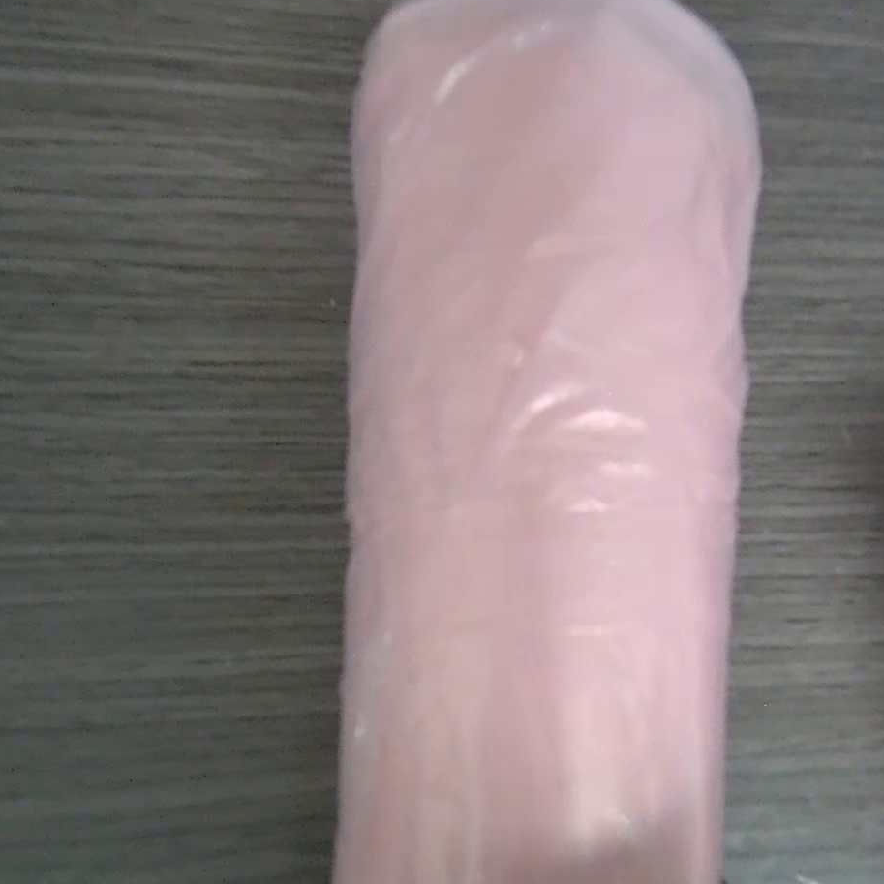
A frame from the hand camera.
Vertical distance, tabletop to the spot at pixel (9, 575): 0 centimeters
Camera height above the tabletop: 10 centimeters
